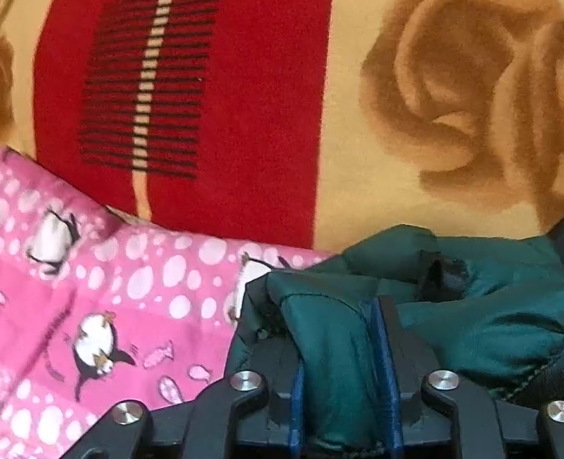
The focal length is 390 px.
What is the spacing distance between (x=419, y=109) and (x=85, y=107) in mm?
254

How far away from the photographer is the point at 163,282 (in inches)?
9.40

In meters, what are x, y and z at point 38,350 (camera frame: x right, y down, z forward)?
(-0.165, 0.080, 0.215)

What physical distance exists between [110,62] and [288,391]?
284 millimetres

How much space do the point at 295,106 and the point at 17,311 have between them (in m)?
0.244

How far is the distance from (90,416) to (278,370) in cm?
15.8

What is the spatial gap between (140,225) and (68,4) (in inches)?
8.32

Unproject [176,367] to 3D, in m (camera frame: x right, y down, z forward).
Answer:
(-0.061, 0.076, 0.204)

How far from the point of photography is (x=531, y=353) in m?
0.105

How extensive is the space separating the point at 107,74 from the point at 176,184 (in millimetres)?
109

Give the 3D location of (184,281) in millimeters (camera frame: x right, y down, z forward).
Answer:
(-61, 32, 237)

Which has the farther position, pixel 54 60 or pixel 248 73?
pixel 54 60

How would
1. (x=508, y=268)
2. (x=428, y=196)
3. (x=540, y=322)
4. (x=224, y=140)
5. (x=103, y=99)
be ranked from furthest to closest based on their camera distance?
(x=103, y=99)
(x=224, y=140)
(x=428, y=196)
(x=508, y=268)
(x=540, y=322)

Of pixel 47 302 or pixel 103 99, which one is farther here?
pixel 103 99

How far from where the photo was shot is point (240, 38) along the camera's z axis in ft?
0.767

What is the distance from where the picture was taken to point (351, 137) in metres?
0.226

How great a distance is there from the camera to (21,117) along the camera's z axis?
0.301 m

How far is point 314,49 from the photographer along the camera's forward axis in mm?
219

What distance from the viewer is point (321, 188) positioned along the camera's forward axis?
9.48 inches

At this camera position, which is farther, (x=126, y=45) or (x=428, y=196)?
(x=126, y=45)

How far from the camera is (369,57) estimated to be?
208mm

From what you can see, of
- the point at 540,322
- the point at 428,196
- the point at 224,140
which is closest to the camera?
the point at 540,322

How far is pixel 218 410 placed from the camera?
0.073 metres
